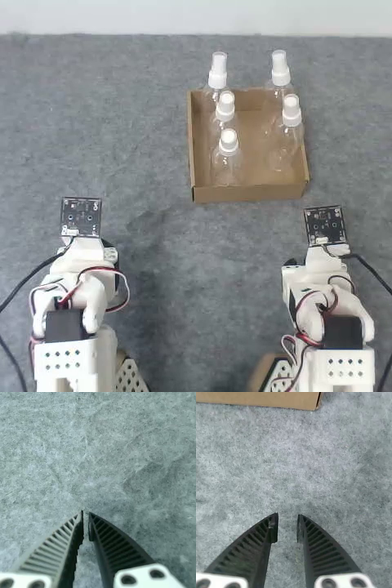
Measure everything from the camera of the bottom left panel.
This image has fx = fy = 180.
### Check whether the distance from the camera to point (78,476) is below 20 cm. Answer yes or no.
Yes

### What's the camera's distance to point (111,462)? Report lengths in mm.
Around 166 mm.

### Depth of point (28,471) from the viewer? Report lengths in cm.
About 17.0 cm.

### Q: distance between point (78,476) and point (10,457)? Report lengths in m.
Approximately 0.067 m.

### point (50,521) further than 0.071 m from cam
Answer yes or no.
Yes

